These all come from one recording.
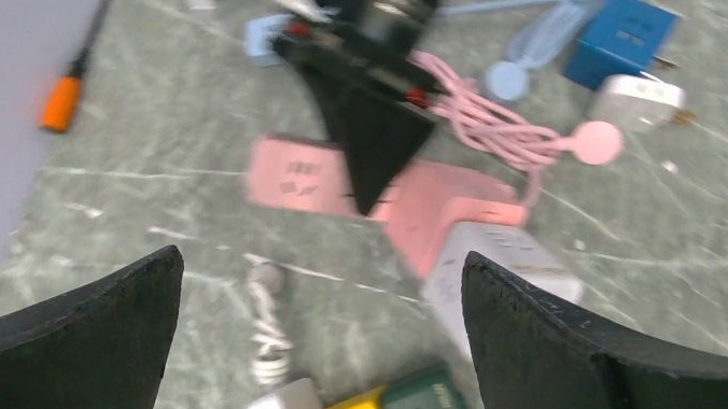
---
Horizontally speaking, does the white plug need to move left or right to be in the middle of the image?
left
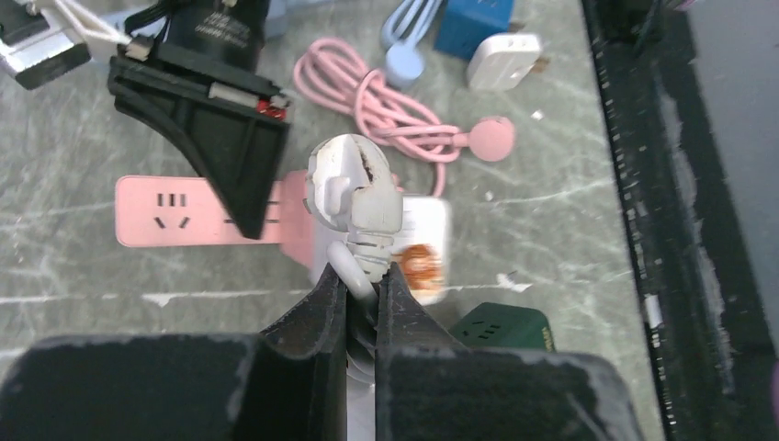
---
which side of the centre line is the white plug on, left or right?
right
